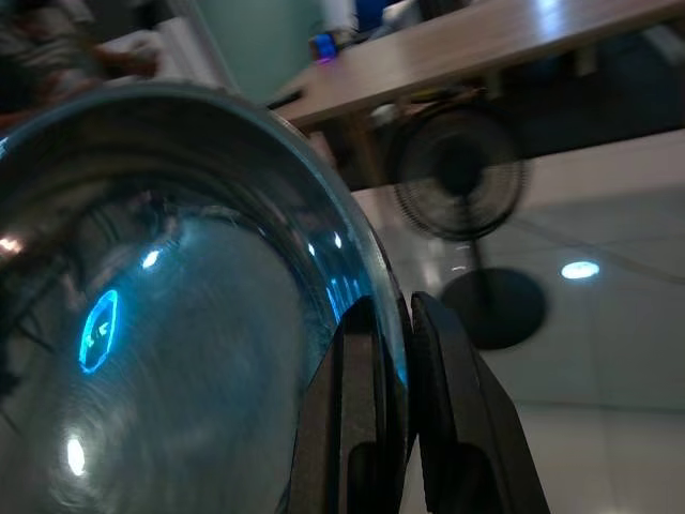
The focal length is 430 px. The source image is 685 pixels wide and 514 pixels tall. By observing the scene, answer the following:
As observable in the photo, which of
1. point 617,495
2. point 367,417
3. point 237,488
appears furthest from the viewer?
point 617,495

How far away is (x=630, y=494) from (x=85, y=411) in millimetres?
941

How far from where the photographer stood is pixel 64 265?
0.495 feet

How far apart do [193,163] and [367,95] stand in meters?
0.719

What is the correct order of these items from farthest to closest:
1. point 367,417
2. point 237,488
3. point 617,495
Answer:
point 617,495 → point 237,488 → point 367,417

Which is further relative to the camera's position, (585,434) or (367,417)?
(585,434)

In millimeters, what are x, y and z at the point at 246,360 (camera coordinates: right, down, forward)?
(-29, 33, 130)

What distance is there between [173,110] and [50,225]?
68mm

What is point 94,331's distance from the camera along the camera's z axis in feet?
0.494

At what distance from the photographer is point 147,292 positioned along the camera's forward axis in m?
0.150

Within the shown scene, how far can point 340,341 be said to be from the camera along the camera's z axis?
0.081m

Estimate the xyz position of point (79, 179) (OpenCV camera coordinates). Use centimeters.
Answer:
(-8.7, -2.3, 14.4)

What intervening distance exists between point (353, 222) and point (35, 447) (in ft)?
0.423

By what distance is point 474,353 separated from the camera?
8.2 cm

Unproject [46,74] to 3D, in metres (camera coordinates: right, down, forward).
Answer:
(-0.620, -0.367, 0.914)

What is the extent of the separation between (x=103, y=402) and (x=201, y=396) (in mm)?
37

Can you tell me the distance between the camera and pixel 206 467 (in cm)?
12.4

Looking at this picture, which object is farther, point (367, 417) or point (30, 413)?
point (30, 413)

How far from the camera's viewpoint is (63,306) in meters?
0.151

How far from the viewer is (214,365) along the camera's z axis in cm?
13.4

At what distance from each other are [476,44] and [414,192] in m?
0.334

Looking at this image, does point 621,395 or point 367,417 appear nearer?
point 367,417

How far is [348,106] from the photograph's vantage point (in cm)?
81.0
